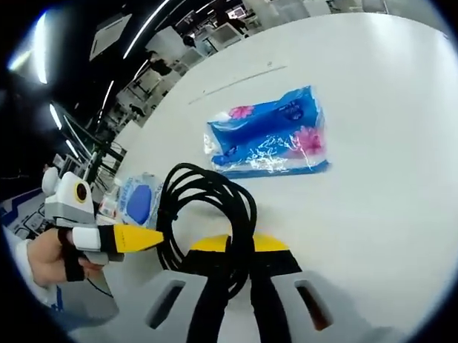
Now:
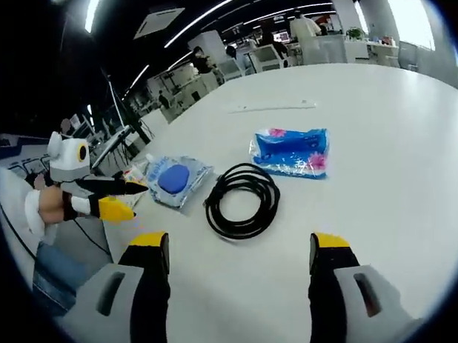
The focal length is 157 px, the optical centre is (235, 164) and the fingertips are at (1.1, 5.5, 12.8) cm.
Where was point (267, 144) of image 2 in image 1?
[227, 134]
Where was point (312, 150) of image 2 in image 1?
[296, 125]
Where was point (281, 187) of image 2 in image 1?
[261, 196]
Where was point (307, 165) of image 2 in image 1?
[295, 152]
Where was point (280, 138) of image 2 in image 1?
[244, 120]
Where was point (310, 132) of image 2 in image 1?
[285, 97]
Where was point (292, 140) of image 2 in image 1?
[261, 117]
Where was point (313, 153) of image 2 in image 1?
[300, 130]
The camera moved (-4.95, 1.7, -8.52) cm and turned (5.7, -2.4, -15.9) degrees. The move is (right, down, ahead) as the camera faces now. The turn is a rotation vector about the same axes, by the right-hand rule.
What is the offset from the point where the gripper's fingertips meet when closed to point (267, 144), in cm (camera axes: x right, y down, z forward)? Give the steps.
Match in image 1: (227, 134)
Lens distortion: small
With the camera's turn undone = (227, 134) rotated by (-5.7, 2.4, 15.9) degrees = (240, 150)
Disparity in x = 240 - 267 = -27 px
Pixels from centre = 240 - 235 = 5 px
Depth = (focal length · move right - pixels from centre · move ahead) / disparity = (157 · (-4.95) - 5 · (-8.52)) / (-27) = (-777.15 - (-42.6)) / (-27) = -734.55 / (-27) = 27.2 cm
Right of the camera = (x - centre x) · depth / focal length = (267 - 235) · 27.2 / 157 = 5.5 cm
Down from the camera = (y - centre y) · depth / focal length = (144 - 164) · 27.2 / 157 = -3.5 cm
Offset = (right, down, depth) - fingertips = (5.5, -3.5, 27.2) - (1.1, 5.5, 12.8) = (4.4, -9.0, 14.4) cm
Would closing now pinch that exact spot? no
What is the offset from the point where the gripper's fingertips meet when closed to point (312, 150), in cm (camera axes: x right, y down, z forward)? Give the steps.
Match in image 1: (296, 125)
Lens distortion: small
With the camera's turn undone = (296, 125) rotated by (-5.7, 2.4, 15.9) degrees = (309, 160)
Disparity in y = 160 - 150 = 10 px
Pixels from centre = 160 - 164 = -4 px
Depth = (focal length · move down - pixels from centre · move ahead) / disparity = (157 · 1.7 - (-4) · (-8.52)) / 10 = (266.9 - 34.08) / 10 = 232.82 / 10 = 23.3 cm
Right of the camera ≈ 12.5 cm
Down from the camera ≈ -2.4 cm
Offset = (right, down, depth) - fingertips = (12.5, -2.4, 23.3) - (1.1, 5.5, 12.8) = (11.4, -7.9, 10.5) cm
Would closing now pinch that exact spot? no
